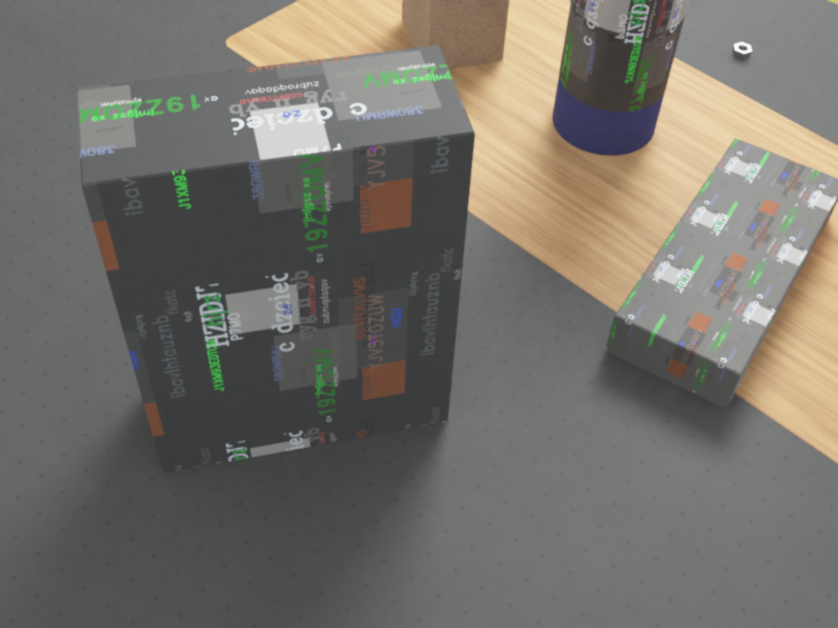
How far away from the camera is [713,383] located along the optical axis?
2.020 feet

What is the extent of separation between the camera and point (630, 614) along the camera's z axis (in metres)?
0.542

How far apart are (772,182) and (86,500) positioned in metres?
0.469

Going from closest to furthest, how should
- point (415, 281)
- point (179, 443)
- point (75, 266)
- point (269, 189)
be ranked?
point (269, 189) → point (415, 281) → point (179, 443) → point (75, 266)

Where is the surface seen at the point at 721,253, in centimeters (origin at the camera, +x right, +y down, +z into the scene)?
(18.7, -3.8, 65.9)

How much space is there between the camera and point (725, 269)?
25.60 inches

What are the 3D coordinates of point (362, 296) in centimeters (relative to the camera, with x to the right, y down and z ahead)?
(-2.7, -0.8, 51.1)

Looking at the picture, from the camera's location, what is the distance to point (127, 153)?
43.2 cm

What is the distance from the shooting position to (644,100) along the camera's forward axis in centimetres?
73.1

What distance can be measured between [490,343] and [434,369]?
0.292 feet

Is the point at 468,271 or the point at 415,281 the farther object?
the point at 468,271

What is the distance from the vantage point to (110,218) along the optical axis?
0.436 meters

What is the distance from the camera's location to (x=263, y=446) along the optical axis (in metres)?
0.587

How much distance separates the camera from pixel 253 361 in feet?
1.736

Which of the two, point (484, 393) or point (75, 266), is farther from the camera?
point (75, 266)

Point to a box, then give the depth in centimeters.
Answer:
[724, 271], 64.9 centimeters

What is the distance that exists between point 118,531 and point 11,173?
0.298m

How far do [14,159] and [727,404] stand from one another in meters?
0.503
